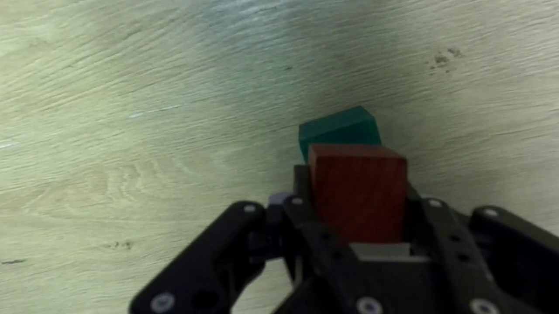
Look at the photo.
Q1. What is the true 3D distance from the green block at (338,127) to the spot at pixel (276,274)? [millimeters] Format: JSON
A1. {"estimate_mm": 163}

Q2. In this picture, how far from the camera is the spot at pixel (214,32)? [millimeters] Format: JSON
A2. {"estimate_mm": 234}

Q3. Range to the spot at pixel (13,108)? [millimeters] Format: JSON
A3. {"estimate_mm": 260}

